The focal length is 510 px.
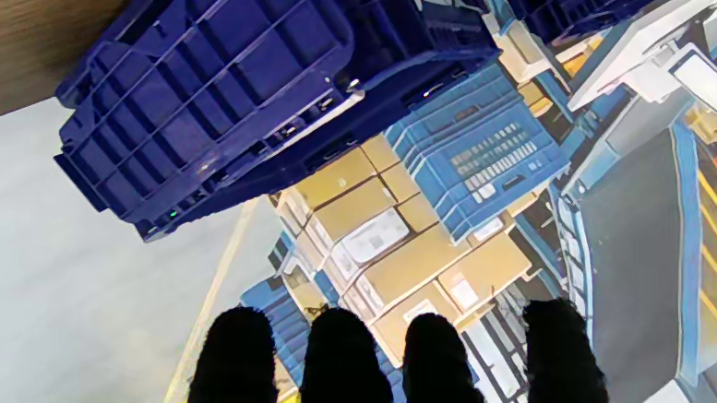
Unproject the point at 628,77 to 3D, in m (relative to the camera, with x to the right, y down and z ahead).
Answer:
(0.398, -0.184, 0.695)

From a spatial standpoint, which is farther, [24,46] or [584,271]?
[584,271]

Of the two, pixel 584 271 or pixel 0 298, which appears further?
pixel 584 271

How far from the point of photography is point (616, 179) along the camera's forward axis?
648 mm

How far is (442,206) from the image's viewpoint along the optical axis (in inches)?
22.49

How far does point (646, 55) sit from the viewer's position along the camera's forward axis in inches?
28.02

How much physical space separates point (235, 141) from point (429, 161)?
302mm

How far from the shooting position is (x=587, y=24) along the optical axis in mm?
571

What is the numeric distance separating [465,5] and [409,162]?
0.223m

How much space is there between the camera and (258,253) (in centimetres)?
54.5

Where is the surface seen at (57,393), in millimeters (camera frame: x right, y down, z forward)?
(-268, 174, 495)

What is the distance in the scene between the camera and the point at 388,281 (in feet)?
1.790

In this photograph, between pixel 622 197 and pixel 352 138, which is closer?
pixel 352 138

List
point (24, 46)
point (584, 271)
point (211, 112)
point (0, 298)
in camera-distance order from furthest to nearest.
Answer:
point (584, 271), point (0, 298), point (24, 46), point (211, 112)

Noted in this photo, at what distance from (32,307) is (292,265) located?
0.760 ft

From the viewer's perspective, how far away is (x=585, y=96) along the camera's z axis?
66.7 centimetres

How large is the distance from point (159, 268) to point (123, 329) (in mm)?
64

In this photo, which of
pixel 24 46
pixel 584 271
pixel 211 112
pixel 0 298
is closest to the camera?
pixel 211 112

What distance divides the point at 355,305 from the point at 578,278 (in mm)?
286

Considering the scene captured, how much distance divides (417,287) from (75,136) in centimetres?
33.7

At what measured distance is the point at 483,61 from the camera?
0.419m

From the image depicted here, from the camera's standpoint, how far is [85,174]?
0.397 metres

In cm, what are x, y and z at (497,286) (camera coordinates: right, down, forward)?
(15.9, 9.6, 55.2)
